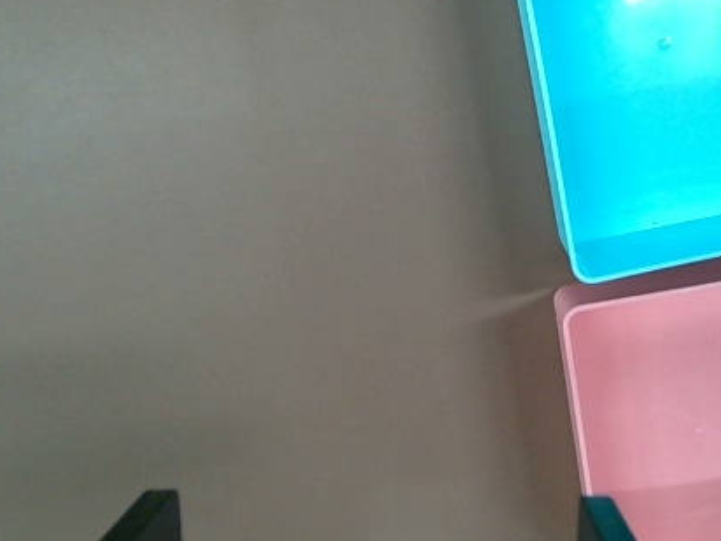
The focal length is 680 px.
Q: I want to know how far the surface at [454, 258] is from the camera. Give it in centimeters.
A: Its depth is about 57.4 cm.
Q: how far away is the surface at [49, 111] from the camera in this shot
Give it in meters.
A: 0.588 m from the camera.
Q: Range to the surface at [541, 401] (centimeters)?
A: Looks like 59.0 cm.
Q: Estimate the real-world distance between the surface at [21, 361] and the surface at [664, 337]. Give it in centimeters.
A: About 57.0 cm, straight-line.
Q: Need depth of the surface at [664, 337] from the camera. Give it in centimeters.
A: About 56.6 cm from the camera.
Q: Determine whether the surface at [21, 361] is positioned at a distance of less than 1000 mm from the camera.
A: Yes.
